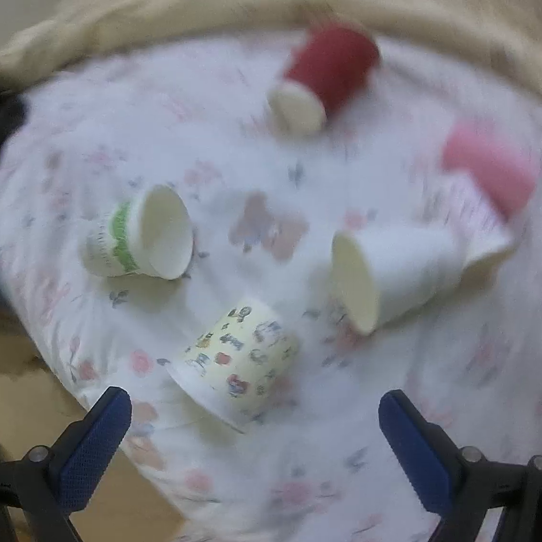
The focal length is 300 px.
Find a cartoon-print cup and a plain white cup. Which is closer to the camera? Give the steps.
Cartoon-print cup: pixel (238, 364), depth: about 15.0 cm
Plain white cup: pixel (392, 278), depth: about 12.9 cm
Compare the depths: 12.9 < 15.0
Answer: plain white cup
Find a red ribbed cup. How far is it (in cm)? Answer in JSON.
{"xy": [325, 72], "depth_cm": 18.2}
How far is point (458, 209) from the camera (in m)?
0.144
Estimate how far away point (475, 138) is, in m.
0.154
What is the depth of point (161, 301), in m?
0.211
